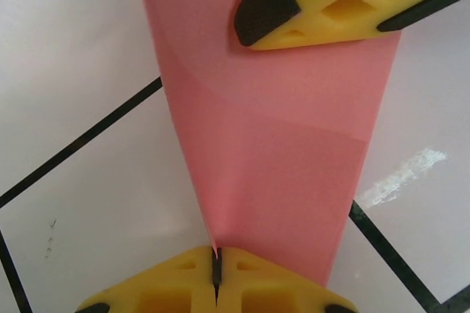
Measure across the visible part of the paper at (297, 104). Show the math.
Physical size ~ 7.1 cm
Edges: (160, 64), (372, 126)
Size in the image = sqrt((372 - 160)**2 + (126 - 64)**2) = 221 px
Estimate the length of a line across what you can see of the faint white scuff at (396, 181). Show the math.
Physical size ~ 2.5 cm
Edges: (364, 206), (439, 151)
Size in the image = sqrt((439 - 364)**2 + (206 - 151)**2) = 93 px
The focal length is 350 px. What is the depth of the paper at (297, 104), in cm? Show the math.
Distance from the camera = focal length * physical size / size in the image = 350 * 7.1 / 221 = 11.2 cm
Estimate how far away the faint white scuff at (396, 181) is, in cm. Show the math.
Distance from the camera = focal length * physical size / size in the image = 350 * 2.5 / 93 = 9.4 cm
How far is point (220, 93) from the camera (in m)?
0.109
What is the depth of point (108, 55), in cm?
12.8
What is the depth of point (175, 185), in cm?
10.8
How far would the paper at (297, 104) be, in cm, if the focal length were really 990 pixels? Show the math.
Distance from the camera = focal length * physical size / size in the image = 990 * 7.1 / 221 = 31.8 cm
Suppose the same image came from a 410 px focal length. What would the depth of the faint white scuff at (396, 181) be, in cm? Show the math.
Distance from the camera = focal length * physical size / size in the image = 410 * 2.5 / 93 = 11.0 cm
